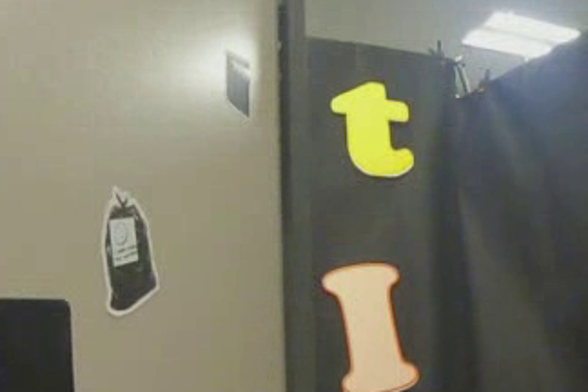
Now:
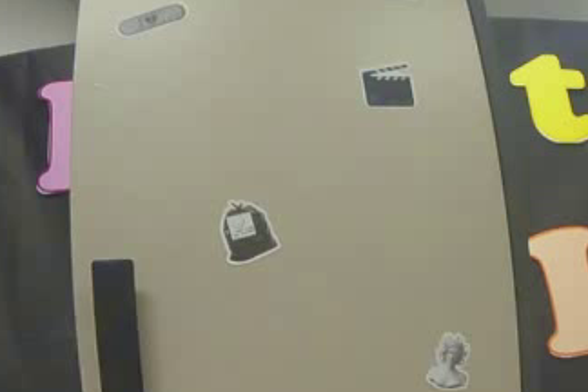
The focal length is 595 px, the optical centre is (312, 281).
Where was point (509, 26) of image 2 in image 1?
[336, 49]
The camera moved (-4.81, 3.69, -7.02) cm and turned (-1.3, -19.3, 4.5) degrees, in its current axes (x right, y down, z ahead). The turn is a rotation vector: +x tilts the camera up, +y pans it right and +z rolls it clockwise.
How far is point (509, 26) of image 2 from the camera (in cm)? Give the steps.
Same point in image 1: (336, 49)
Lens distortion: too large to triangulate
Estimated depth ≈ 135.3 cm
